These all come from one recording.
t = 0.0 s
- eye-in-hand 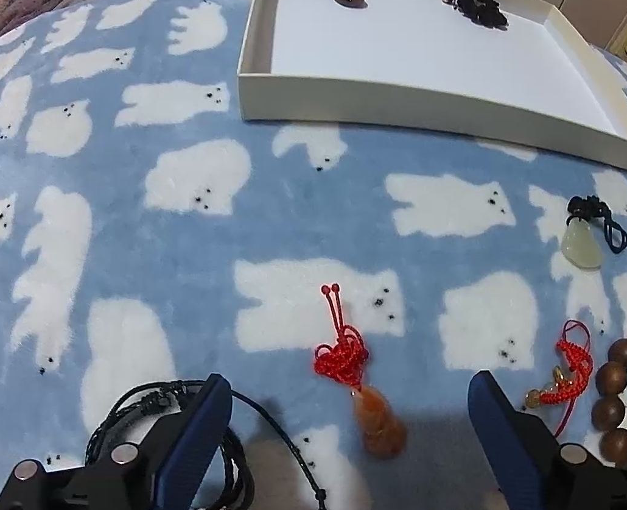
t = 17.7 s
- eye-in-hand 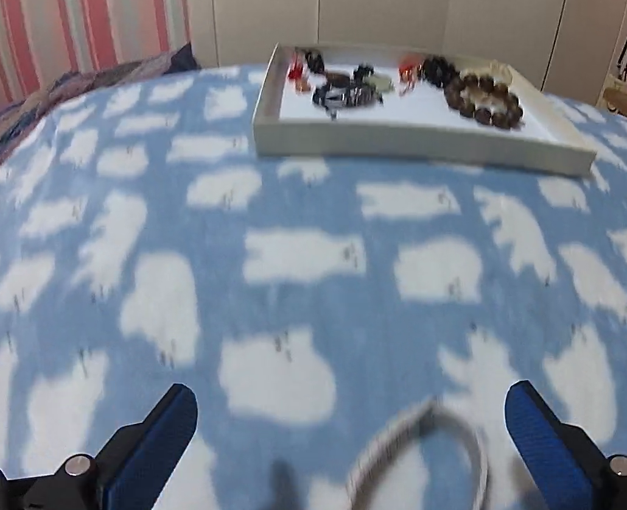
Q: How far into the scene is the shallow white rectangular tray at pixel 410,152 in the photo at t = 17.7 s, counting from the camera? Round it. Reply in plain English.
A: Looks like 30 cm.
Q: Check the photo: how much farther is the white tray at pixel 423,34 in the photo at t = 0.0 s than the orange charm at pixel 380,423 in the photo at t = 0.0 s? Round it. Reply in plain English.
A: The white tray at pixel 423,34 in the photo at t = 0.0 s is farther by 14 cm.
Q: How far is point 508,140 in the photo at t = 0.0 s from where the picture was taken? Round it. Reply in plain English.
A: Its depth is about 22 cm.
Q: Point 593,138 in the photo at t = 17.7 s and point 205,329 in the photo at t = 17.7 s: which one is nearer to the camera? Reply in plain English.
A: Point 205,329 in the photo at t = 17.7 s is nearer.
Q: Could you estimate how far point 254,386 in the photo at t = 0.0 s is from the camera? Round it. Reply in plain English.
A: Around 15 cm.
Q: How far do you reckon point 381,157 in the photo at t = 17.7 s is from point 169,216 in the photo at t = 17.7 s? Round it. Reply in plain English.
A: It comes to 18 cm.
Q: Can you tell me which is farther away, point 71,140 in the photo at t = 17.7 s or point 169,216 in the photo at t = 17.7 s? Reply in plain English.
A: Point 71,140 in the photo at t = 17.7 s is farther.
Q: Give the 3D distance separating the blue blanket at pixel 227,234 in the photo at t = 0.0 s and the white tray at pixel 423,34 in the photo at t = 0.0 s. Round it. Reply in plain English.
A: Best guess: 25 cm.
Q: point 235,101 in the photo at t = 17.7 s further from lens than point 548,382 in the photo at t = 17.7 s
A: yes
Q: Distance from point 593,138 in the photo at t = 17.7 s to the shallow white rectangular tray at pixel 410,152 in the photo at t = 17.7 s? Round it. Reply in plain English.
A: Somewhere around 30 cm.
